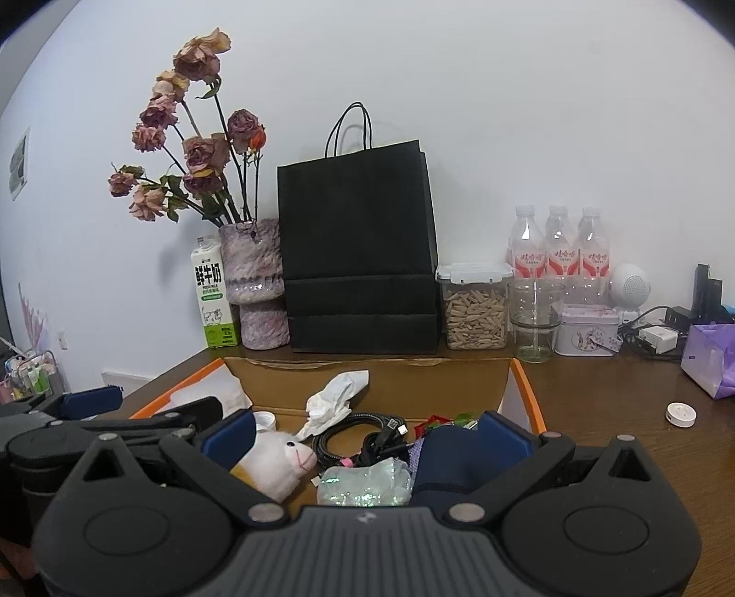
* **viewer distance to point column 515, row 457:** 9.9 cm
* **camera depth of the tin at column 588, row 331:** 43.2 cm
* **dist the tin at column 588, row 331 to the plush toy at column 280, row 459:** 44.8 cm
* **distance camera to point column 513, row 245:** 50.8 cm
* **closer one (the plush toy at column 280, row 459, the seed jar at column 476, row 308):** the plush toy
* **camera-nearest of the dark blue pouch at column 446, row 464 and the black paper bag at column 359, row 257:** the dark blue pouch
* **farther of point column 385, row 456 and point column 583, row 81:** point column 583, row 81
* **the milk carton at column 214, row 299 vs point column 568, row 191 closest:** point column 568, row 191
